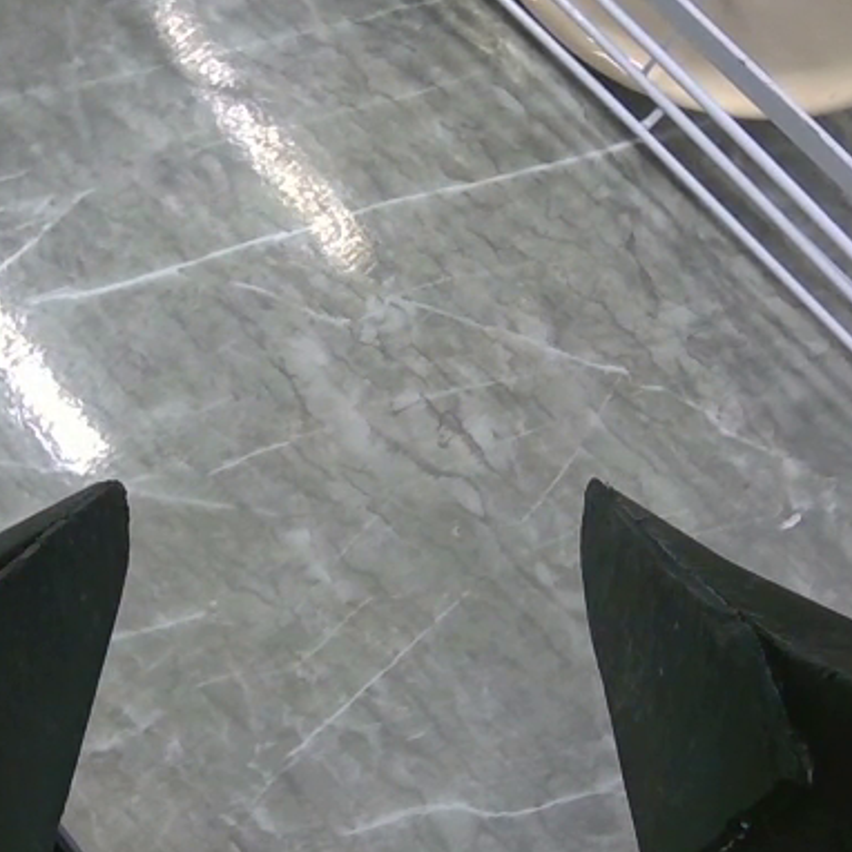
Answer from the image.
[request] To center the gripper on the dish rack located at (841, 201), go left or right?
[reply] From what I can see, right.
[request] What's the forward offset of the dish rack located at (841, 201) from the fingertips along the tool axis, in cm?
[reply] 19.4 centimeters in the pointing direction.
